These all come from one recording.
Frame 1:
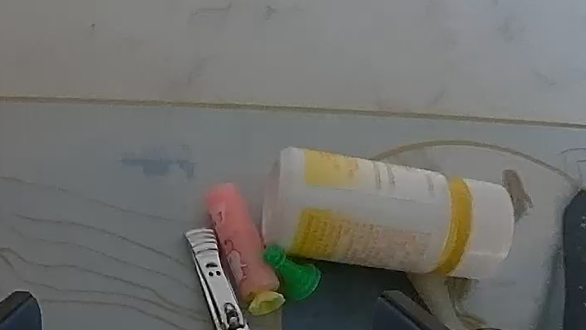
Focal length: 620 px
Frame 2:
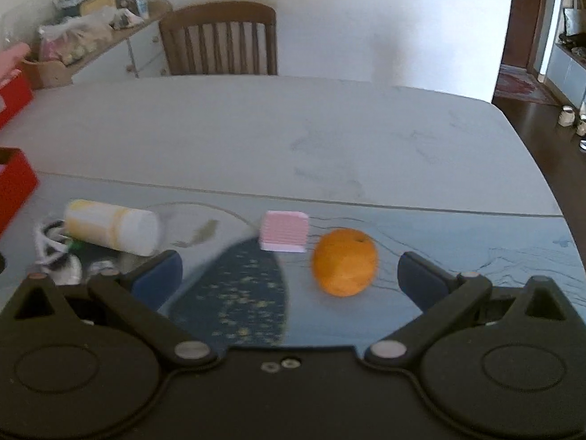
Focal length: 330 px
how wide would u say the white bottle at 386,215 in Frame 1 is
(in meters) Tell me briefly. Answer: It measures about 0.044 m.
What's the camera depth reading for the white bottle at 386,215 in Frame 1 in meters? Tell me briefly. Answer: Maybe 0.238 m.
